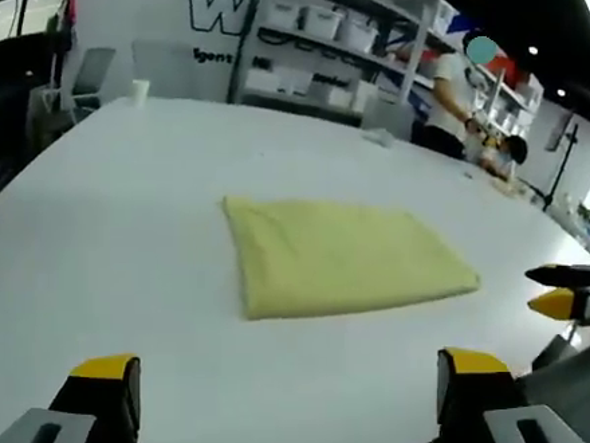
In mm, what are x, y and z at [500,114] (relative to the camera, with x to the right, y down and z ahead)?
(3008, -1560, 3138)

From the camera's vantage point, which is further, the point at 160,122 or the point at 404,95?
the point at 404,95

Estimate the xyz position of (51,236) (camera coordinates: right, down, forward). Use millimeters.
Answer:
(-280, 16, 239)

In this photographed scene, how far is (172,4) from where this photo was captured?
71.54 inches

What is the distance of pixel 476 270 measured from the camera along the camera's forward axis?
0.427 m

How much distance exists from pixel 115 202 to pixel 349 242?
1.074 ft

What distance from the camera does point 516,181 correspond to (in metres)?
1.552

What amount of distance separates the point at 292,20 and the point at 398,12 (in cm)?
103.0

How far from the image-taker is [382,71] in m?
2.807

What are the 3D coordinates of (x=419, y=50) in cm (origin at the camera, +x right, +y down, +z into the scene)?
(117.5, -160.7, 214.4)

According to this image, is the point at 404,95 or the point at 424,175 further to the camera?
the point at 404,95

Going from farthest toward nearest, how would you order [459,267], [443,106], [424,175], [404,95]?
[404,95]
[443,106]
[424,175]
[459,267]

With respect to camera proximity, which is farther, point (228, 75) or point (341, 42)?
point (228, 75)

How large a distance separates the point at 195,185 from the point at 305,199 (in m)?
0.180

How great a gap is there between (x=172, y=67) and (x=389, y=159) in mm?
1059

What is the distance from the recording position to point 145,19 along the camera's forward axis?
1778 mm

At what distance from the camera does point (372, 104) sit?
224.0 centimetres

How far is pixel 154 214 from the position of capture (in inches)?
13.10

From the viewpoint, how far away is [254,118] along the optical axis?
920 millimetres

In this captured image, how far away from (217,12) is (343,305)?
9.076 ft

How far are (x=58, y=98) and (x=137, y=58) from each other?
5.853 feet

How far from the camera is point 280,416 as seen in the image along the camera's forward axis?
0.171m

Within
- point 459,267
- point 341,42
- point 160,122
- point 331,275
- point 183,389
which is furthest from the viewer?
point 341,42
